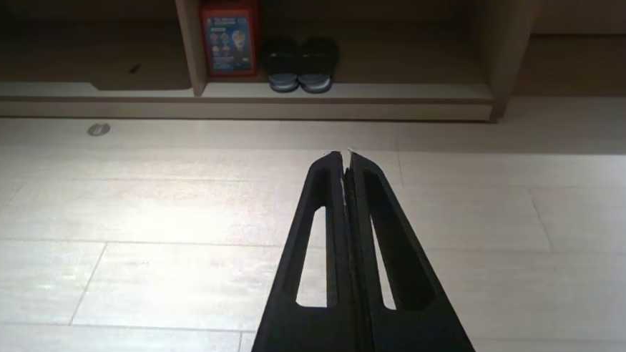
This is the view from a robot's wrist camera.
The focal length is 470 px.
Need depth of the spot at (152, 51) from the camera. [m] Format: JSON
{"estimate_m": 1.44}
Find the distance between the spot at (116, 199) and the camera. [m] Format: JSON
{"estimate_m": 1.07}
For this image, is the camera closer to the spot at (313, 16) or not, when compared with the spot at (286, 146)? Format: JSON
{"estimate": false}
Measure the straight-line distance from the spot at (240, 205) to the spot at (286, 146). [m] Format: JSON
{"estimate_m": 0.24}
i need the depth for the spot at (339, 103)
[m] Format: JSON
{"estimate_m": 1.26}
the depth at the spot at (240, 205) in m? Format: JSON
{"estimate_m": 1.06}
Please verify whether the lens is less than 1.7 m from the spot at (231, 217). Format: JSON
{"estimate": true}
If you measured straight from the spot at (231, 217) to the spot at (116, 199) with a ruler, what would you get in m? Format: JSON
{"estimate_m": 0.28}
